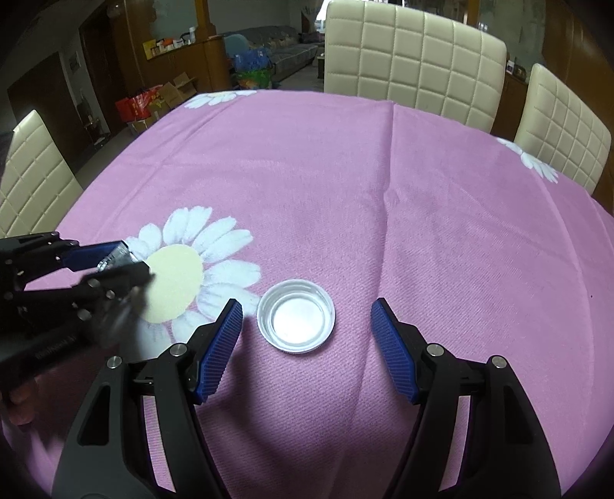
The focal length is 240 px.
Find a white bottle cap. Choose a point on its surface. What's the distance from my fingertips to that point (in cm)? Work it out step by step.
Where the fingertips would meet: pixel (308, 311), depth ≈ 12.9 cm
White bottle cap: pixel (296, 316), depth ≈ 12.3 cm
Ahead = object depth - fingertip depth = 12.3 - 12.9 = -0.6 cm
Right of the fingertips ≈ -0.7 cm
Down from the fingertips ≈ 0.1 cm
Total distance = sqrt(ahead^2 + right^2 + down^2) = sqrt((-0.6)^2 + (-0.7)^2 + 0.1^2) = 0.9 cm
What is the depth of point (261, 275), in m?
0.142
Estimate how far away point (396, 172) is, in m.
0.198
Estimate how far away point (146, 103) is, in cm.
152.8
